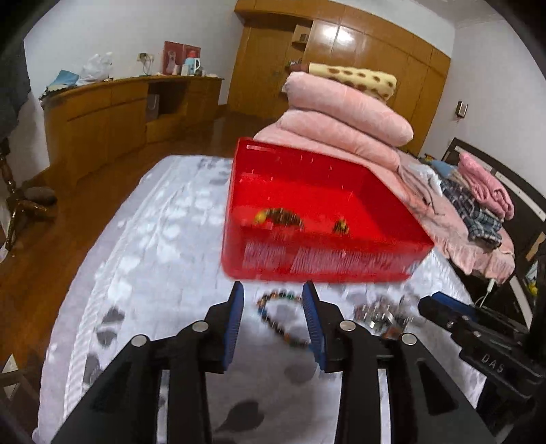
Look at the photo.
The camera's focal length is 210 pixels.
<question>Now find how far point x=189, y=115 is from point x=399, y=85. [cm]</question>
<answer>303.1 centimeters</answer>
<question>Now find how far point x=303, y=130 is from point x=316, y=205. [cm]</question>
<answer>68.6 centimeters</answer>
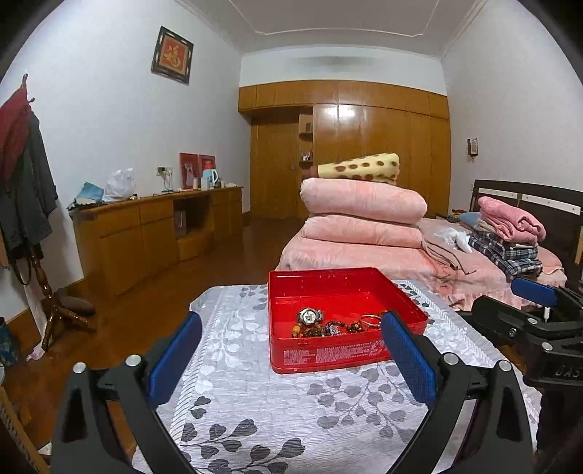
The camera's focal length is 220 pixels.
<question>Now find how far point x=255, y=364 is from point x=255, y=315. [cm]</question>
<answer>13.6 centimeters</answer>
<question>Now find how far point x=410, y=245 is from point x=443, y=325. [cm]</question>
<answer>74.9 centimeters</answer>
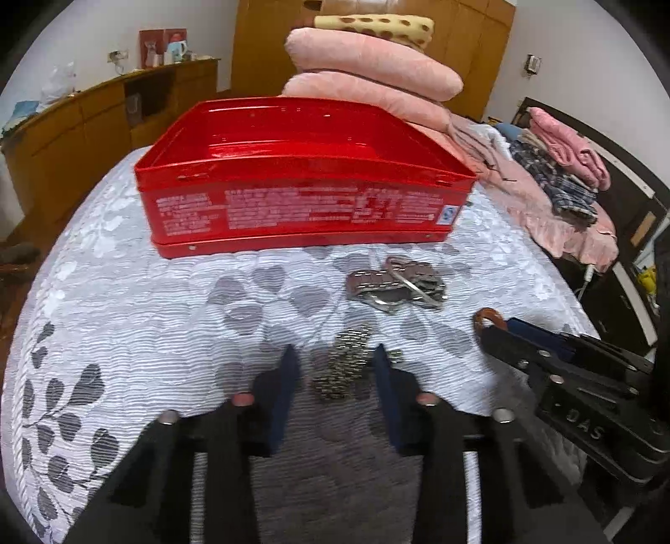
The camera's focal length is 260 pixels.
<question>Now find how far point x=522, y=292 is from point x=153, y=400. [cm]</question>
<answer>28.5 centimeters</answer>
<question>Now find how far point x=250, y=92 is from point x=526, y=297. [cm]</question>
<answer>408.4 centimeters</answer>
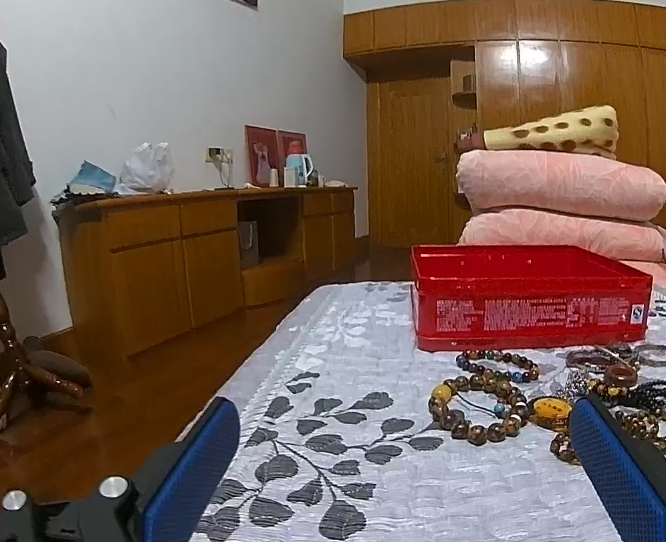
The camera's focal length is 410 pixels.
<question>Now find how far point x=507, y=438 is from point x=392, y=213. [cm]</question>
<answer>417.1 centimeters</answer>
<question>Now find how far point x=225, y=118 is from point x=611, y=352. [cm]</question>
<answer>264.4 centimeters</answer>
